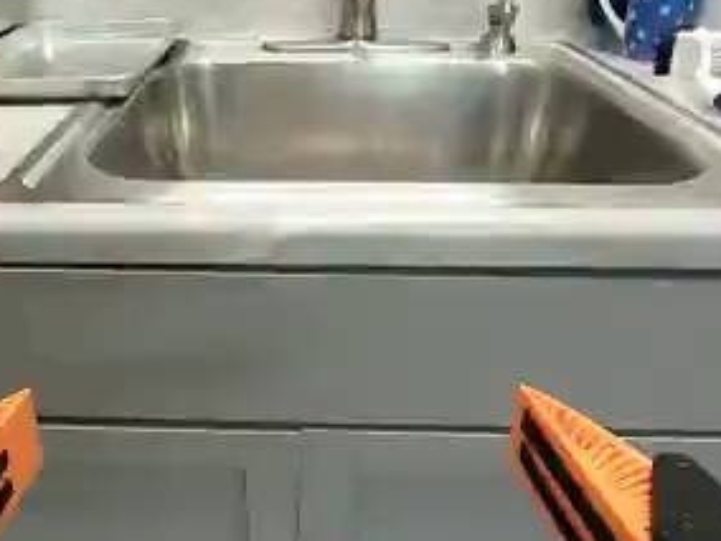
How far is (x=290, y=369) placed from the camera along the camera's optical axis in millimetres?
480

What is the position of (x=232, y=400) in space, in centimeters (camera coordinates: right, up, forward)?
(-10.7, -10.8, 49.2)

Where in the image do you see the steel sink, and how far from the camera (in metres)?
[399,125], 0.854 metres

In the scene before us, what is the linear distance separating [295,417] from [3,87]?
0.474 m

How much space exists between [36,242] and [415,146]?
577 mm

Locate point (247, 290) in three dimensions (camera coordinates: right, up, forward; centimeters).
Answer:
(-8.4, -1.5, 43.6)

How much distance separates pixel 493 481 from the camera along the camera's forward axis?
22.44 inches

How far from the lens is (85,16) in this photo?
2.808 ft

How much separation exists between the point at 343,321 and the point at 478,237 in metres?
0.114

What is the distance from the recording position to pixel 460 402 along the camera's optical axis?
0.514m

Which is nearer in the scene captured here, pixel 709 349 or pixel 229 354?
pixel 229 354

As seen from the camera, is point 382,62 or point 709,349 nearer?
point 709,349

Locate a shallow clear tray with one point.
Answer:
(67, 59)

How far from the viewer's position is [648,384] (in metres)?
0.523

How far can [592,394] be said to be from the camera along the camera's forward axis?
1.712ft

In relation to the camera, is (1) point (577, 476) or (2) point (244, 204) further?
(2) point (244, 204)

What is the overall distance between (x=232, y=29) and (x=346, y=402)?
2.088ft

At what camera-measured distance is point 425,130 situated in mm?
859

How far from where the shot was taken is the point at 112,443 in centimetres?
51.1
